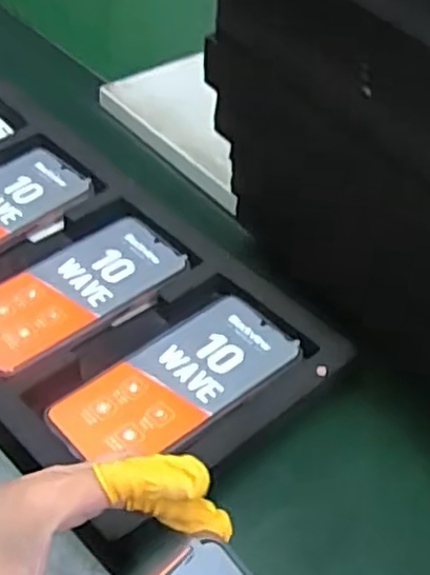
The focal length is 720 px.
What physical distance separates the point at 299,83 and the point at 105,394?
225mm

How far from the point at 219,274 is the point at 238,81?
0.14 meters

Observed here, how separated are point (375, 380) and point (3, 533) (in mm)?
281

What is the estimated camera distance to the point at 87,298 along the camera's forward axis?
20.92 inches

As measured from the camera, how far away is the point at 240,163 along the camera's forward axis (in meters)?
0.54

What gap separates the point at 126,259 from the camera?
562 millimetres

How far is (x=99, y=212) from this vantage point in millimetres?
599

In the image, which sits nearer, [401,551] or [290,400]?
[401,551]

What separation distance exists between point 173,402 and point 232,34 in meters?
0.23

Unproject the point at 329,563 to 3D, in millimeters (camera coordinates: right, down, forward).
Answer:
(67, 161, 408)

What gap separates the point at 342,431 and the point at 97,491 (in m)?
0.22

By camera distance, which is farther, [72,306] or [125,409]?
[72,306]

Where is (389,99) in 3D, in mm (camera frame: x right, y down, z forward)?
(87, -93, 385)

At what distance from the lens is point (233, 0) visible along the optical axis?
45.3 cm

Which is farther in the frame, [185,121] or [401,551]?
[185,121]

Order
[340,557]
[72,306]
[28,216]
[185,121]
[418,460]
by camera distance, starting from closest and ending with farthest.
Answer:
[340,557] → [418,460] → [72,306] → [28,216] → [185,121]

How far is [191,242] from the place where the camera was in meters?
0.57

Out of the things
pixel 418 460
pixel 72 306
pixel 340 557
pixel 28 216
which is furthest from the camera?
pixel 28 216

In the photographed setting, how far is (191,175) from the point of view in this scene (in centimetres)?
66.9

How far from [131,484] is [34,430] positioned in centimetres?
16.8

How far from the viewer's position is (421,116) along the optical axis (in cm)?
37.0

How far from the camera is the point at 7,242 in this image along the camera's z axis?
576 mm

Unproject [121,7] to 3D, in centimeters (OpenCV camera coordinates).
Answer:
(-14.7, -42.5, 117.6)
